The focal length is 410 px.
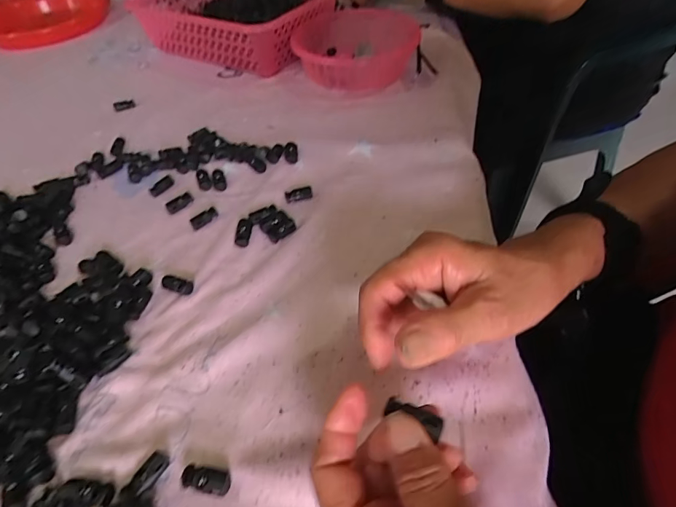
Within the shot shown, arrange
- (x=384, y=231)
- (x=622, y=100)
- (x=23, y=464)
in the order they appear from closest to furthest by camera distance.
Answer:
1. (x=23, y=464)
2. (x=384, y=231)
3. (x=622, y=100)

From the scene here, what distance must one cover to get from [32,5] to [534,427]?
3.432 ft

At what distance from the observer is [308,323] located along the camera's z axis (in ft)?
0.997

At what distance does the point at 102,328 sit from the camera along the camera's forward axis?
295 millimetres

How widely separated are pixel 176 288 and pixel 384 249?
6.92 inches

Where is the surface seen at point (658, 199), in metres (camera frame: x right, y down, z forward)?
(0.229, -0.038, 0.296)

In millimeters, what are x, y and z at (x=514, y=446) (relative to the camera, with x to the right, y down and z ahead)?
(103, 113, 236)

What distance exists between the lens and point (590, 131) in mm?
707

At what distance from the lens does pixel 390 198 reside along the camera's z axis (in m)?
0.393

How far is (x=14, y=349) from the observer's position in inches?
10.94

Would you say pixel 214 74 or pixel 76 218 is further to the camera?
pixel 214 74

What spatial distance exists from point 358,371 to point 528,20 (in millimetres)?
610

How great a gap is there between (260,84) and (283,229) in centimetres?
28.5

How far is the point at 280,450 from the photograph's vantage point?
0.242 metres

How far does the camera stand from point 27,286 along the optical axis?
1.091 feet

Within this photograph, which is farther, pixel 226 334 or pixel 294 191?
pixel 294 191

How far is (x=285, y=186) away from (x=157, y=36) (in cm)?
41.4

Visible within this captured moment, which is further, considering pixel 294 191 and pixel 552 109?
pixel 552 109

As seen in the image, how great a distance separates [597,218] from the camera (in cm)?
27.4

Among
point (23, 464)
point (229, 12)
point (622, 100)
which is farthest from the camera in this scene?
point (622, 100)

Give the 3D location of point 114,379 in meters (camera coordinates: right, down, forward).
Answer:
(-0.157, 0.088, 0.277)

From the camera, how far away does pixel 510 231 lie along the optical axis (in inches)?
30.38

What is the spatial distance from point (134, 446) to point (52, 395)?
0.229 feet
